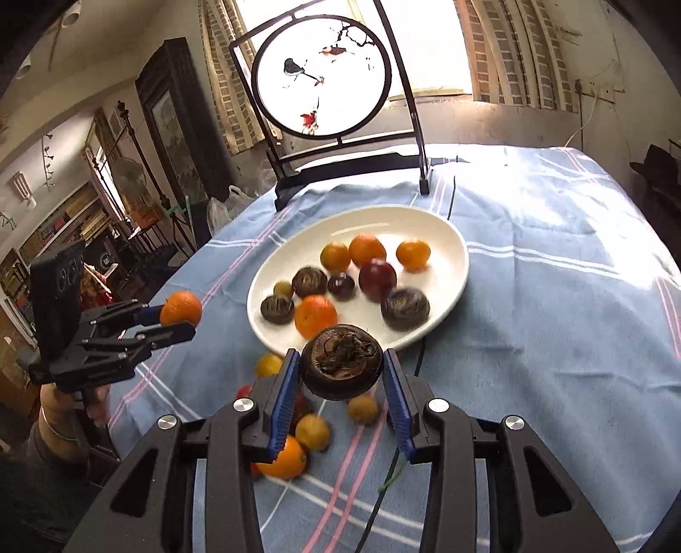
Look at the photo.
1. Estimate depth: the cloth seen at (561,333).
17.4 cm
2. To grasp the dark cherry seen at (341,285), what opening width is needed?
3.2 cm
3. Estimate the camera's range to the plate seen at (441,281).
25.6 cm
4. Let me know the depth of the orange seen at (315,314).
24.0 cm
